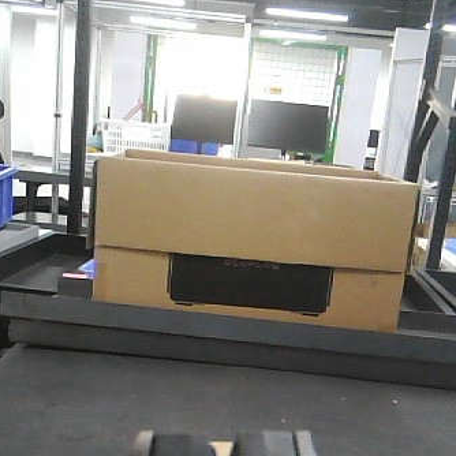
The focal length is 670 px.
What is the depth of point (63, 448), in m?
0.740
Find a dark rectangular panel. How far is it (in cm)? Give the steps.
Pixel: (250, 286)
Edge pixels: (169, 277), (329, 290)
Size in pixels = sqrt((329 - 169)^2 + (290 - 277)^2) = 161 px
Physical size: about 24.5 cm
Distance from the camera = focal length * physical size / size in pixels = 670 * 24.5 / 161 = 102.0 cm
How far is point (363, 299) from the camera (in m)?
1.021
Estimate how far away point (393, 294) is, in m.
1.013
